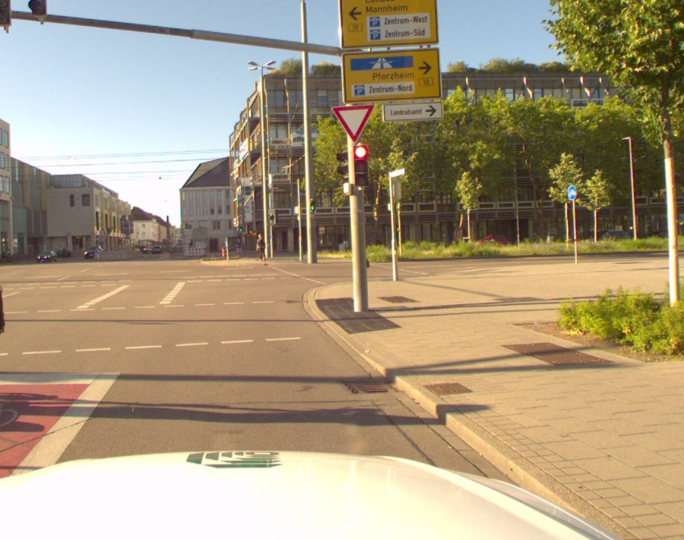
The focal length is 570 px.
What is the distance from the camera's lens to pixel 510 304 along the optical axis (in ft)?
39.2

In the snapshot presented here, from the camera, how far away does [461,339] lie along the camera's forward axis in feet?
27.2

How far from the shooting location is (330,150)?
57983 mm

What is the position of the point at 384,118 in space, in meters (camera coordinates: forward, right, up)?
(11.37, 0.76, 2.95)

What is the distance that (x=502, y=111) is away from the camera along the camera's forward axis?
58899mm

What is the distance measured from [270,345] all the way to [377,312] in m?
3.58

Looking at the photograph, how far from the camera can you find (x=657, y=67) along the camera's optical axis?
799 centimetres

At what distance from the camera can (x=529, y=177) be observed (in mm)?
74400

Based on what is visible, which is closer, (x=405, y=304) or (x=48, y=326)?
(x=48, y=326)

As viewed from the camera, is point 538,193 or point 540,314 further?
point 538,193

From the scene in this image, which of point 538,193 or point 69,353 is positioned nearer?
point 69,353

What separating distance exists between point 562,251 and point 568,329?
26338 millimetres

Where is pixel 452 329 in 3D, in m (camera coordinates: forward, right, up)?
(9.14, 1.57, -0.87)

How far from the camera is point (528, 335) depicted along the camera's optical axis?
8422mm

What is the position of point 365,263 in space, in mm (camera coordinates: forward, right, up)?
(28387, 934, 298)

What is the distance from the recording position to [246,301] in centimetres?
1332

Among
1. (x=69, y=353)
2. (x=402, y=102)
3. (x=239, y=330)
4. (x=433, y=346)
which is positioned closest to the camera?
(x=69, y=353)

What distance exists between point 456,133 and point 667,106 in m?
59.6

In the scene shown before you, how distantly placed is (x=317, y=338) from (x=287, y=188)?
2325 inches

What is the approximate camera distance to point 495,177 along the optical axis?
59594mm

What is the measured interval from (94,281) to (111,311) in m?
10.1

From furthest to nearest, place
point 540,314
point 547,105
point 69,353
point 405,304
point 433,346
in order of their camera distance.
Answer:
point 547,105
point 405,304
point 540,314
point 433,346
point 69,353

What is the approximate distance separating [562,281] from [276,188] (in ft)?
171
